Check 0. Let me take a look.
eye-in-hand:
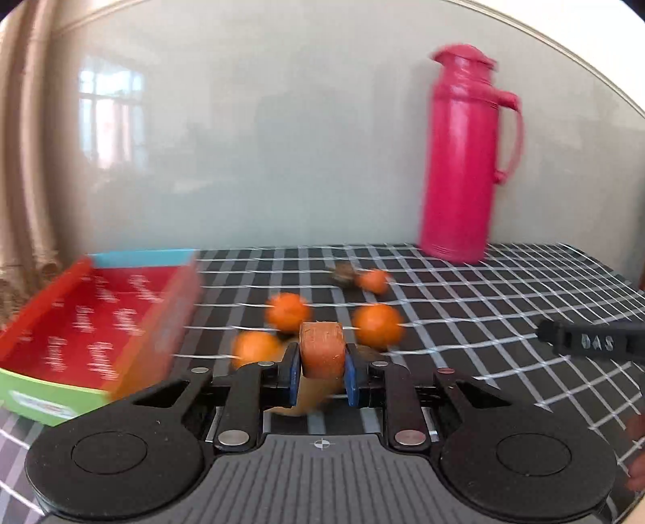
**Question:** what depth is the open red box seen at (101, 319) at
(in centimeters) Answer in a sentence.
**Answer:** Seen from the camera, the open red box seen at (101, 319) lies at a depth of 28.9 centimetres.

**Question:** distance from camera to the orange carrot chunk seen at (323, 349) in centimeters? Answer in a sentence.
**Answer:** From where the picture was taken, the orange carrot chunk seen at (323, 349) is about 12.9 centimetres away.

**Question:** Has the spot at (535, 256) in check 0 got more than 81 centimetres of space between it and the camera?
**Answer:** nope

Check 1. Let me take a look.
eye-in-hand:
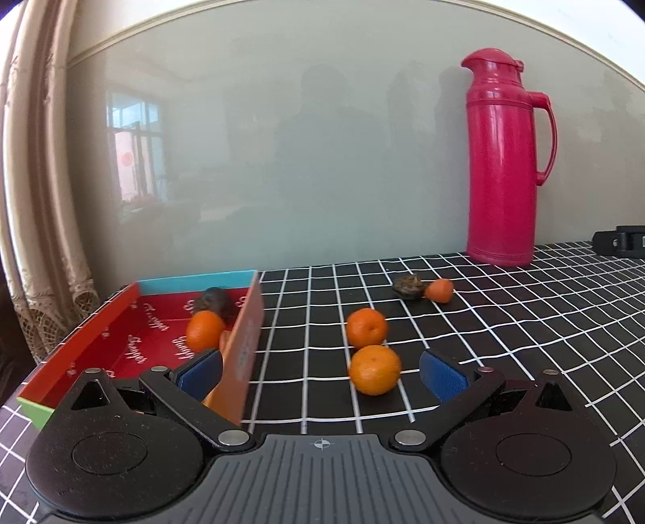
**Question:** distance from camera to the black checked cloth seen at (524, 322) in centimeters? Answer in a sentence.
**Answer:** The depth of the black checked cloth seen at (524, 322) is 29.0 centimetres.

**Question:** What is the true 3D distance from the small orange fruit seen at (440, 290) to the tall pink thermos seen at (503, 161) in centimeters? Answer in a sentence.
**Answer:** The tall pink thermos seen at (503, 161) lies at a distance from the small orange fruit seen at (440, 290) of about 26.4 centimetres.

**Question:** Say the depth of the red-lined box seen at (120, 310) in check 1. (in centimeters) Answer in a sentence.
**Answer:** From where the picture was taken, the red-lined box seen at (120, 310) in check 1 is about 29.5 centimetres away.

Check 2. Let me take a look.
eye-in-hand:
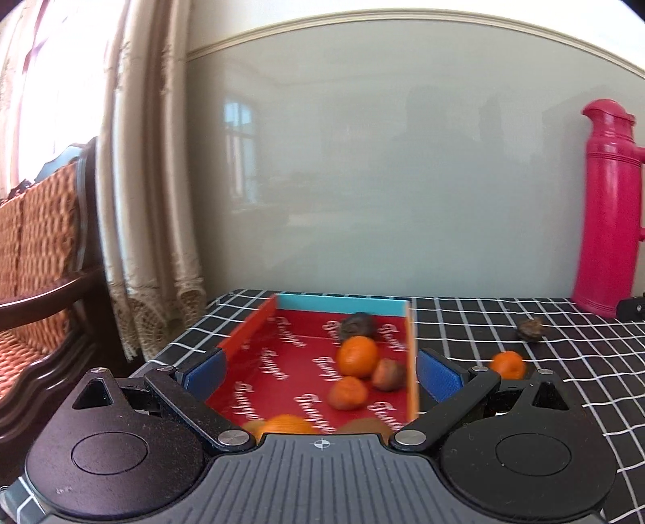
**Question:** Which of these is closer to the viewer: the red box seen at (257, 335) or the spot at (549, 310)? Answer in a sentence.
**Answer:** Checking the red box seen at (257, 335) against the spot at (549, 310), the one with less depth is the red box seen at (257, 335).

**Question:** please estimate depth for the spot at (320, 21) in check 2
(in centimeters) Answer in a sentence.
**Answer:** The photo places the spot at (320, 21) in check 2 at a depth of 43.4 centimetres.

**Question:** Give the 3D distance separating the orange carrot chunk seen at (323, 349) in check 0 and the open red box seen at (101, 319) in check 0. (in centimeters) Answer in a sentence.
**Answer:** Going straight from the orange carrot chunk seen at (323, 349) in check 0 to the open red box seen at (101, 319) in check 0 covers 31.2 centimetres.

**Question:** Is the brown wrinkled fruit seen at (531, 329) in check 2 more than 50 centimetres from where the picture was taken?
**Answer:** nope

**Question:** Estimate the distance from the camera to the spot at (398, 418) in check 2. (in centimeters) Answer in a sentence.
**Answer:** Seen from the camera, the spot at (398, 418) in check 2 lies at a depth of 24.0 centimetres.

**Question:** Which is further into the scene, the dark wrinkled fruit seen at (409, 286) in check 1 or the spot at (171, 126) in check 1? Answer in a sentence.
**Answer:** Between the dark wrinkled fruit seen at (409, 286) in check 1 and the spot at (171, 126) in check 1, the one lying at greater depth is the spot at (171, 126) in check 1.

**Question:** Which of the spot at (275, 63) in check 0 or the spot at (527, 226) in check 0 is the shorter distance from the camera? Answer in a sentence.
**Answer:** Comparing the spot at (275, 63) in check 0 and the spot at (527, 226) in check 0, the smaller distance from the camera belongs to the spot at (275, 63) in check 0.

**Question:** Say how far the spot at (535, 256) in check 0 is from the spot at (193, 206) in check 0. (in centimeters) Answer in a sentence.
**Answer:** From the spot at (535, 256) in check 0 to the spot at (193, 206) in check 0 it is 70.1 centimetres.

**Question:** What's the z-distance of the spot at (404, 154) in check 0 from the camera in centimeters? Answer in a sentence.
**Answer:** The spot at (404, 154) in check 0 lies at roughly 52.0 centimetres from the camera.

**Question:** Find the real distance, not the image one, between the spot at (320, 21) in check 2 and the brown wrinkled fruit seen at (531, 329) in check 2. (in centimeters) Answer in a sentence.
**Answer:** From the spot at (320, 21) in check 2 to the brown wrinkled fruit seen at (531, 329) in check 2 it is 65.0 centimetres.

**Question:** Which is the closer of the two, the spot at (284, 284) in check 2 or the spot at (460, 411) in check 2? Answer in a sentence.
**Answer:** In the depth comparison of the spot at (284, 284) in check 2 and the spot at (460, 411) in check 2, the closer one is the spot at (460, 411) in check 2.

